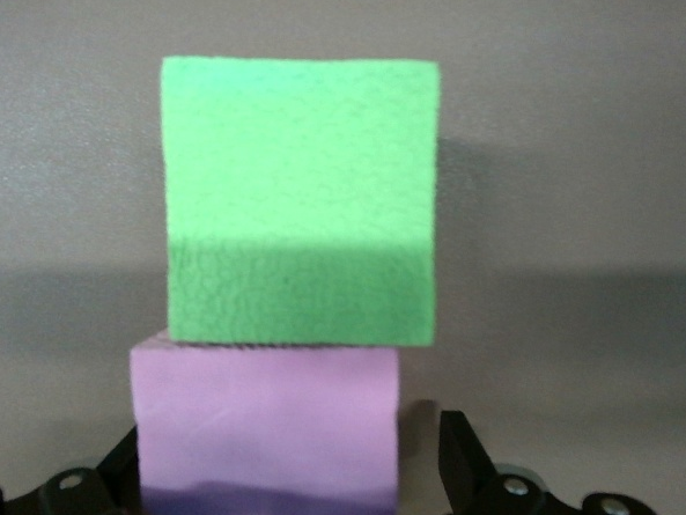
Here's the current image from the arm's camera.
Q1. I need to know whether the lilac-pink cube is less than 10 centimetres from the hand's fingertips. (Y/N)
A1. Y

